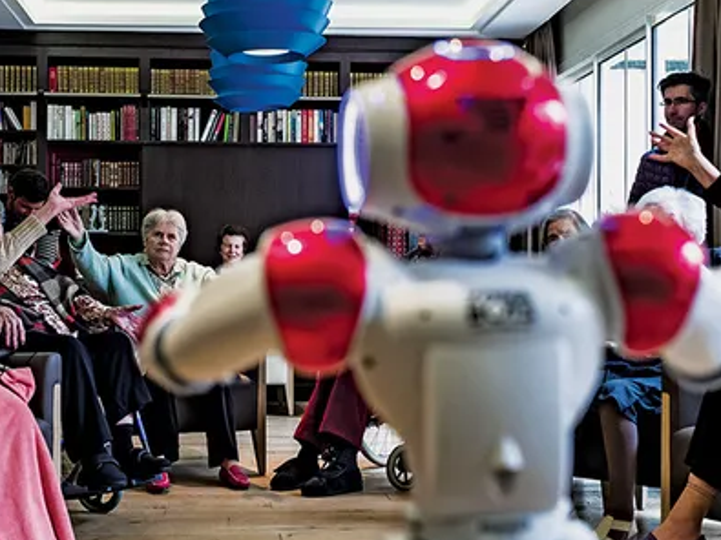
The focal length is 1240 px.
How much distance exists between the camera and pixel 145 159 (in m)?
7.92

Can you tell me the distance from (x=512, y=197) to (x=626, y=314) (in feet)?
0.43

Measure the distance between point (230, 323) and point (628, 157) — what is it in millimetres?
6377

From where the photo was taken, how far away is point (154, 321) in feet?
2.97

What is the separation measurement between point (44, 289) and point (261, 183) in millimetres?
3592

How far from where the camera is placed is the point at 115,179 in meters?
8.06

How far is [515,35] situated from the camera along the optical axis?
27.5 ft

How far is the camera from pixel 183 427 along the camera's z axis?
4902 mm

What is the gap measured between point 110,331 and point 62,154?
401 centimetres

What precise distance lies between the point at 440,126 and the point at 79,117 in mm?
7496

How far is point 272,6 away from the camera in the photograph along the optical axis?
12.6 feet

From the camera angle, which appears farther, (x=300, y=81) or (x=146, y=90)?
(x=146, y=90)

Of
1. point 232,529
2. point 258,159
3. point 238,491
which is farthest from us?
point 258,159

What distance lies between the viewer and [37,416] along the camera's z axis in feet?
11.8

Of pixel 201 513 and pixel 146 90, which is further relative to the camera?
pixel 146 90

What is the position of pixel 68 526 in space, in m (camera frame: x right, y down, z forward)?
(-0.80, 0.70, 3.34)

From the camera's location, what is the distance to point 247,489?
4785 millimetres

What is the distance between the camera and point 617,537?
381 cm

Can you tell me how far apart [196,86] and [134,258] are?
333 centimetres

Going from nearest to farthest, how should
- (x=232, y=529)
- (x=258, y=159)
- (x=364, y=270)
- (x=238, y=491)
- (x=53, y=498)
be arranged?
1. (x=364, y=270)
2. (x=53, y=498)
3. (x=232, y=529)
4. (x=238, y=491)
5. (x=258, y=159)

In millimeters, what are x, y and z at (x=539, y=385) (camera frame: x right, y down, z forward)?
(121, 79, 844)

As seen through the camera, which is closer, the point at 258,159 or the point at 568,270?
the point at 568,270

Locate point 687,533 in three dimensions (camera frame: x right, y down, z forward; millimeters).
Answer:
(826, 669, 3165)
